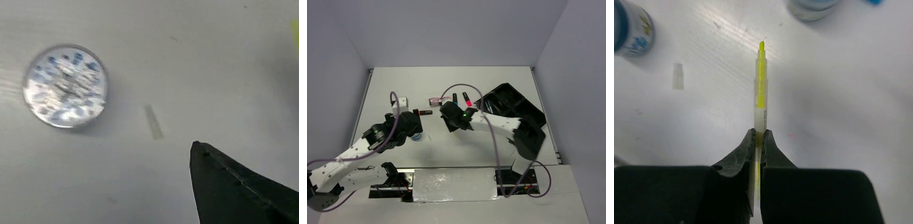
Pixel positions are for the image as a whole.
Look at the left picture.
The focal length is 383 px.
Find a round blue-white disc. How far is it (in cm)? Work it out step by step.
Location: (66, 86)
Opposite edges: (22, 86), (107, 86)
Apparent span = 107 - 22 = 85 px
Physical span ≈ 6.1 cm
Distance from the camera = focal length × physical span / apparent span = 383 × 6.1 / 85 = 27.5 cm
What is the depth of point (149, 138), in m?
0.35
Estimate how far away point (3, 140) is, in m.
0.34
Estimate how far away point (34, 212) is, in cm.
34.0
